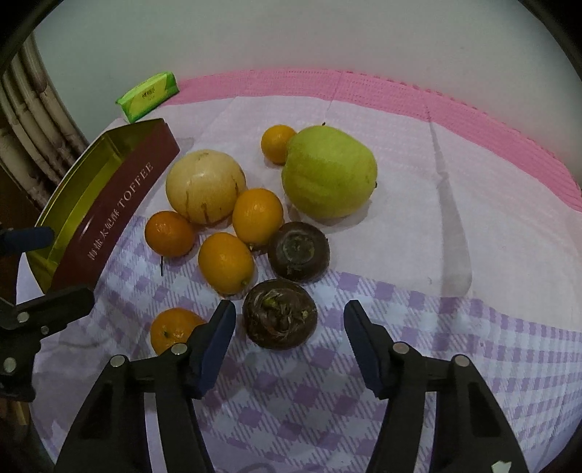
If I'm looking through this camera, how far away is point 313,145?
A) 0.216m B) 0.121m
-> B
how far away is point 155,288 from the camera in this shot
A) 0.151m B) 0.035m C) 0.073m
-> A
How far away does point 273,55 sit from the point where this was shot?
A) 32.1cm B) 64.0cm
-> A
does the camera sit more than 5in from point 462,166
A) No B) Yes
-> B
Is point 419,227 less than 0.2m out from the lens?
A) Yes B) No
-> A
